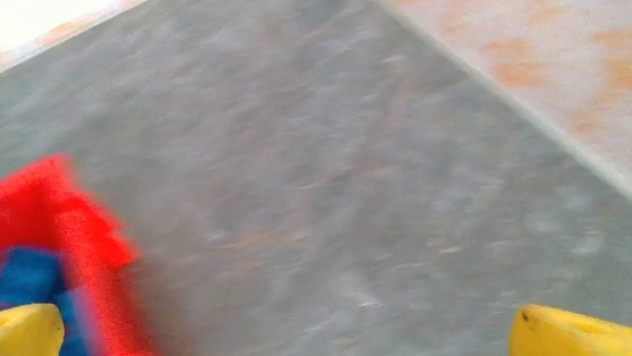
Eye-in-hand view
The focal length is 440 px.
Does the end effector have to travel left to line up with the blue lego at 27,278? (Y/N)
Y.
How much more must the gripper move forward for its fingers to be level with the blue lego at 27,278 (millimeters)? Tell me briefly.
116mm forward.
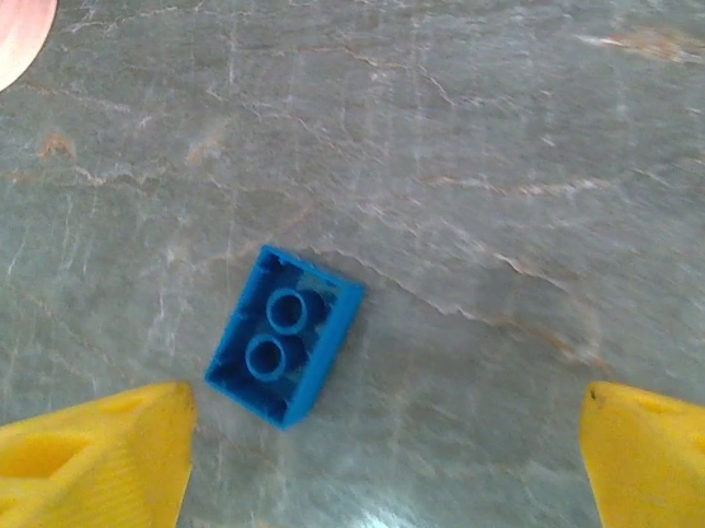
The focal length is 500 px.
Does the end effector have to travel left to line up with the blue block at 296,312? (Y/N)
Y.
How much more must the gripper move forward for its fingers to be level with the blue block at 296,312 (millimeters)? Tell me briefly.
63mm forward.
